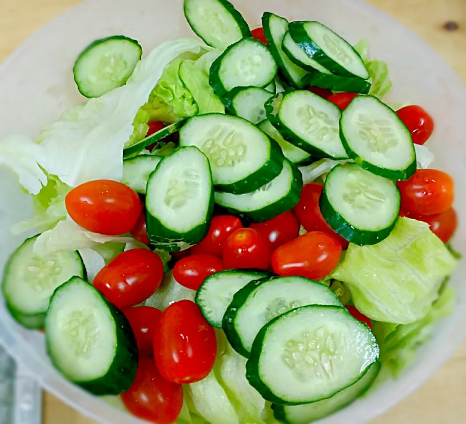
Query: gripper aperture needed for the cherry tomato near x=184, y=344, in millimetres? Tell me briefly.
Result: Width-wise, the cherry tomato near x=184, y=344 comes in at 25 mm.
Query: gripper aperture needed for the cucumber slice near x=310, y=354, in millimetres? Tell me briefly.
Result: Width-wise, the cucumber slice near x=310, y=354 comes in at 35 mm.
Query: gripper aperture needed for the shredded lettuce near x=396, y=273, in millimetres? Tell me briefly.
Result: Width-wise, the shredded lettuce near x=396, y=273 comes in at 46 mm.
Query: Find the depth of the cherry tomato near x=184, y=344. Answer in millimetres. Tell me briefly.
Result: Relative to the camera, the cherry tomato near x=184, y=344 sits at a depth of 305 mm.
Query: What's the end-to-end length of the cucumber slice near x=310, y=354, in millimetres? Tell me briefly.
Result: The maximum extent of the cucumber slice near x=310, y=354 is roughly 50 mm.
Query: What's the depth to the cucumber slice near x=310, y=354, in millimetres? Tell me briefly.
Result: From the lens, the cucumber slice near x=310, y=354 is about 290 mm away.
